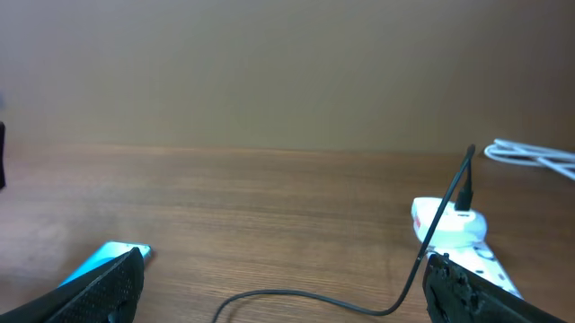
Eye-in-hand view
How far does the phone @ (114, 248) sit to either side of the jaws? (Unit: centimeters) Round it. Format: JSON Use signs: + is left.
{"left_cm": 22}
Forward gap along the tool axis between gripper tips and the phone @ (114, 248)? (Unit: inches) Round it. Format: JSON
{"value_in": 8}
